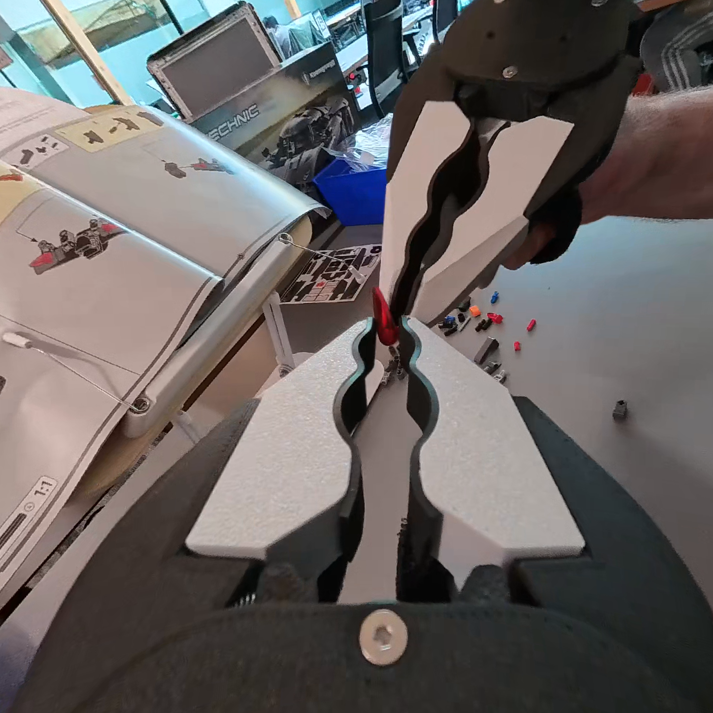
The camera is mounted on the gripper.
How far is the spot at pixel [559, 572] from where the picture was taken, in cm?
5.7 centimeters
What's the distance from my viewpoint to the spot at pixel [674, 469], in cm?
26.2 centimeters
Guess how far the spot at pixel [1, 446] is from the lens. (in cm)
24.2 centimeters
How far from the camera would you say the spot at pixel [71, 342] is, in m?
0.271 meters
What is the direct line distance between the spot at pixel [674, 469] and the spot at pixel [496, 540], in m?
0.290 meters
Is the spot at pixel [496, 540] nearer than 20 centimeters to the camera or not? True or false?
true
